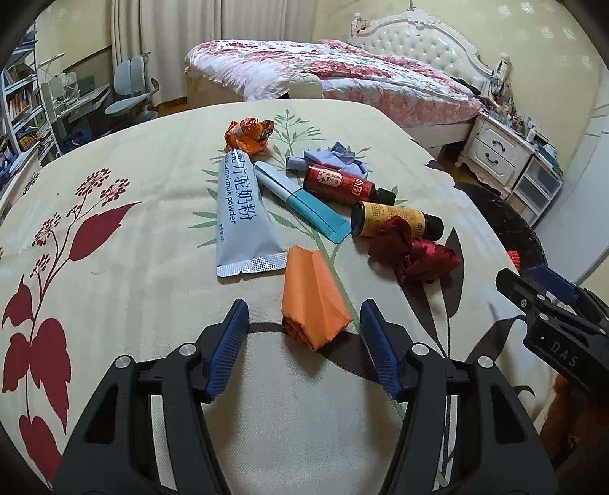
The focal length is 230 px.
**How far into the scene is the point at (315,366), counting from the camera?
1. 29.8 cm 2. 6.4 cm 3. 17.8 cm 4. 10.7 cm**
4.

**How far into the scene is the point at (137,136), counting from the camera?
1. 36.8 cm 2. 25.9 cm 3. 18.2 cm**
2.

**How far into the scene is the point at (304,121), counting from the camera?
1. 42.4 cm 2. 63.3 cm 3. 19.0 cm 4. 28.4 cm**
4.

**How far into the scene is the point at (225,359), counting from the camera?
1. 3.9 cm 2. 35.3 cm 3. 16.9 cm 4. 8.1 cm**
4.

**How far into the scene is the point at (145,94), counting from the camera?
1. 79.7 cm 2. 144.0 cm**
2.

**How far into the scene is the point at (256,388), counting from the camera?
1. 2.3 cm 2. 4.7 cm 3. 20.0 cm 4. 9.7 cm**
4.

